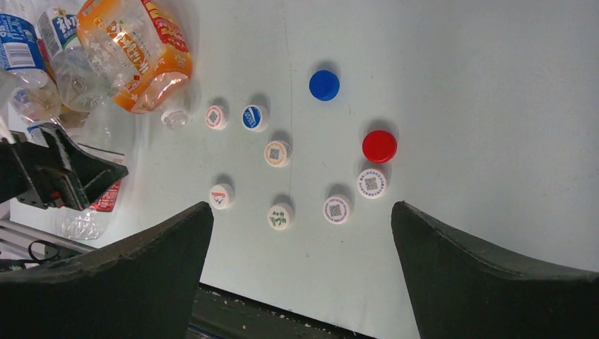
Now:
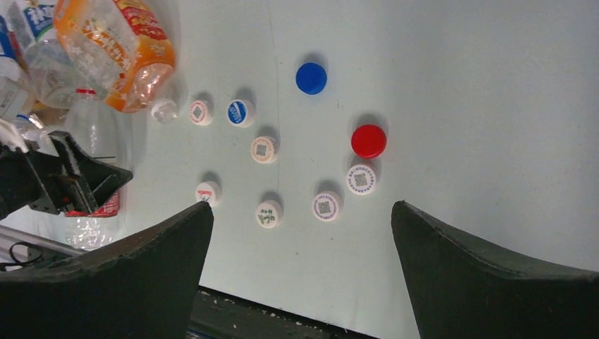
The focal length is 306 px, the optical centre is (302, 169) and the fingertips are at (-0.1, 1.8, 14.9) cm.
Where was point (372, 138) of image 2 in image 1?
[383, 143]
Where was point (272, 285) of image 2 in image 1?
[282, 287]
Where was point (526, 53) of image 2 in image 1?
[535, 62]
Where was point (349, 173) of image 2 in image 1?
[360, 177]
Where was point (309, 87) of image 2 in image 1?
[322, 94]
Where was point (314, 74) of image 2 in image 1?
[327, 81]
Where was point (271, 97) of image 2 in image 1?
[285, 102]
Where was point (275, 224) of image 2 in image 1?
[287, 226]
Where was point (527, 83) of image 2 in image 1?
[536, 91]
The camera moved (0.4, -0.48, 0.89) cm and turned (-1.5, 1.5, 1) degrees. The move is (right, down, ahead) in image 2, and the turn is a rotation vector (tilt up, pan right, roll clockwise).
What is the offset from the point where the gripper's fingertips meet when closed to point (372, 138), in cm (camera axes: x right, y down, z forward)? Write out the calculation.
In image 1: (383, 143)
Lens distortion: small
With the camera's turn undone = (383, 143) rotated by (1.5, -1.5, -1) degrees = (374, 134)
Parallax in y = 134 - 138 = -4 px, too small to triangulate
Depth by eye ~ 27.9 cm
Right of the camera = (x - centre x) * depth / focal length = (372 - 302) * 27.9 / 306 = 6.4 cm
Down from the camera = (y - centre y) * depth / focal length = (138 - 169) * 27.9 / 306 = -2.8 cm
From the fingertips = (right, down, depth) - fingertips = (6.4, -2.8, 27.9) - (-0.1, 1.8, 14.9) = (6.5, -4.6, 13.0) cm
Between the fingers? no
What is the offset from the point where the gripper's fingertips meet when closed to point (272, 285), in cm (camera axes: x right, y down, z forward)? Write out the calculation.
In image 1: (282, 287)
Lens distortion: small
With the camera's turn undone = (282, 287) rotated by (1.5, -1.5, -1) degrees = (276, 279)
Parallax in y = 279 - 285 = -6 px, too small to triangulate
Depth by eye ~ 34.8 cm
Right of the camera = (x - centre x) * depth / focal length = (272 - 302) * 34.8 / 306 = -3.4 cm
Down from the camera = (y - centre y) * depth / focal length = (285 - 169) * 34.8 / 306 = 13.2 cm
From the fingertips = (right, down, depth) - fingertips = (-3.4, 13.2, 34.8) - (-0.1, 1.8, 14.9) = (-3.3, 11.4, 19.9) cm
Between the fingers? no
